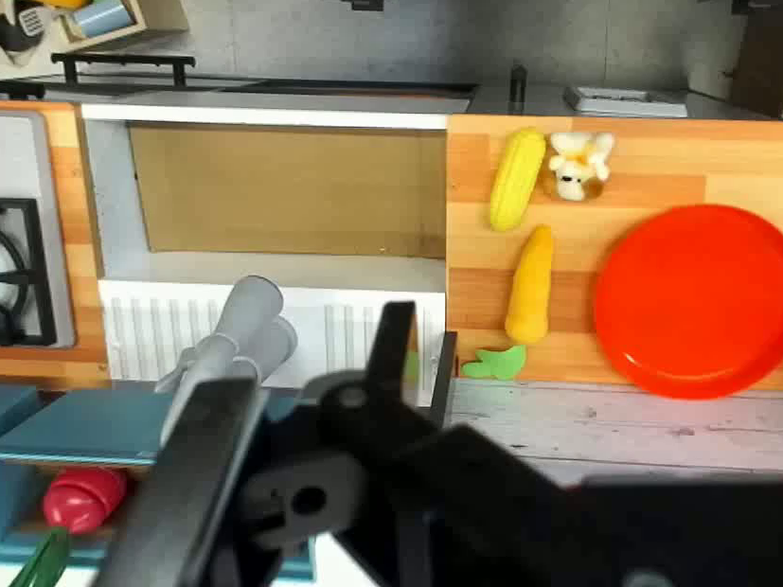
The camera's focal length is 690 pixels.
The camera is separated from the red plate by 616 mm.
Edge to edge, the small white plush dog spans 48 mm.
